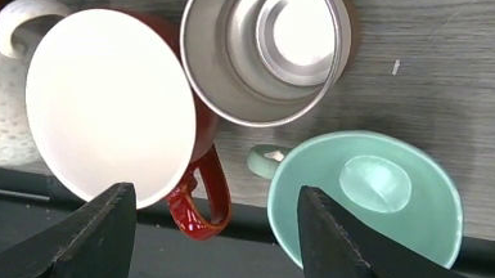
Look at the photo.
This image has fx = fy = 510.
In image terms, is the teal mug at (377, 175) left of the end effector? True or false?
false

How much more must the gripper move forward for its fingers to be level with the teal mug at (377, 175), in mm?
90

